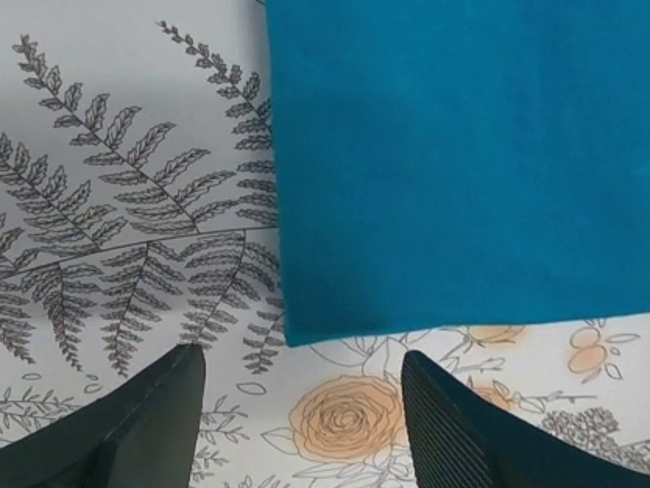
Let me know the depth of the spot at pixel (596, 88). I need it in centimetres. No need to be exact. Say it as you would aloud.
fourteen centimetres

Depth estimate for the spot at pixel (317, 170), please. I need it in centimetres. No need to be exact. Say it as you would aloud.
fourteen centimetres

Depth-wise, the spot at pixel (543, 8) or the spot at pixel (335, 328): which comes first?
the spot at pixel (543, 8)

How far back from the lens is the spot at pixel (164, 314)? I need it in centimetres. No need to be exact. Say it as you would aloud.
sixteen centimetres

Next, the distance between the spot at pixel (56, 66) and the spot at pixel (164, 314). I need it in centimetres. No need to be exact. Say it as you would aloud.
seven centimetres

